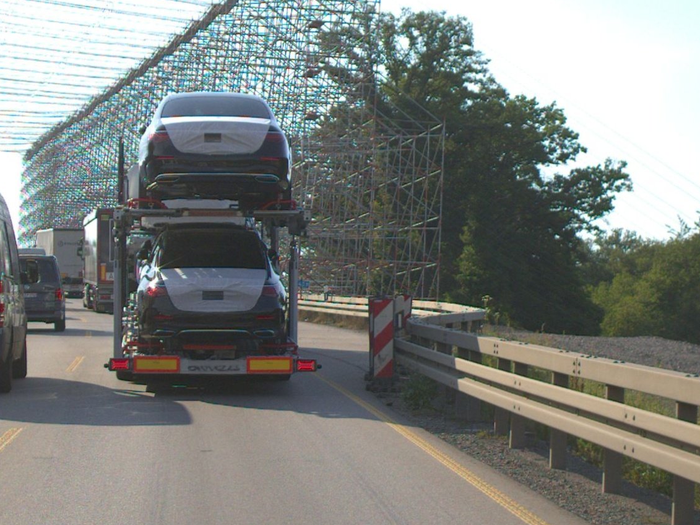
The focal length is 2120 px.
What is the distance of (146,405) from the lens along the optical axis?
964 inches

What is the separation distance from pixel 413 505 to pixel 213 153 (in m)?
11.7

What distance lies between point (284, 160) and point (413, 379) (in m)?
4.12

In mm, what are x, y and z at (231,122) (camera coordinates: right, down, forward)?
(-1417, -1654, 25260)

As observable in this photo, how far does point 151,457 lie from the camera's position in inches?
686

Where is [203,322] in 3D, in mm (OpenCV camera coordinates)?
(-1741, 712, 25168)

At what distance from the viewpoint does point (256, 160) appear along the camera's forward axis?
2518 centimetres

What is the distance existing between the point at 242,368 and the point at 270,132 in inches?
111

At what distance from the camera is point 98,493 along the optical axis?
48.0ft

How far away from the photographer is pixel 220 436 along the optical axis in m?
19.7

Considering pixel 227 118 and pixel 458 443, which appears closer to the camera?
pixel 458 443

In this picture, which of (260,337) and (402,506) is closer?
(402,506)

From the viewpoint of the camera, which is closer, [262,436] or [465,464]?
[465,464]

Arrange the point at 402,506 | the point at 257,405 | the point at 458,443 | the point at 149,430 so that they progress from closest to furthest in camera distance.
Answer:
the point at 402,506
the point at 458,443
the point at 149,430
the point at 257,405

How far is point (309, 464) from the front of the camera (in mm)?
16929

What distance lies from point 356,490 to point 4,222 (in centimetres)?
1100

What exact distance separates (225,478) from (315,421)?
595cm

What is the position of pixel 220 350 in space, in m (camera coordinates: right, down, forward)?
(-1.66, 1.12, 27.03)

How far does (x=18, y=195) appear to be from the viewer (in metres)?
26.9

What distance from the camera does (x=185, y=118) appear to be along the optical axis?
2567 cm

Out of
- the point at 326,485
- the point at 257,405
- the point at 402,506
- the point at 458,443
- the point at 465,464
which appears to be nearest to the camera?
the point at 402,506

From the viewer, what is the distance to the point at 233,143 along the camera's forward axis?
82.9 ft

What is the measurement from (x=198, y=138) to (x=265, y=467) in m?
9.16
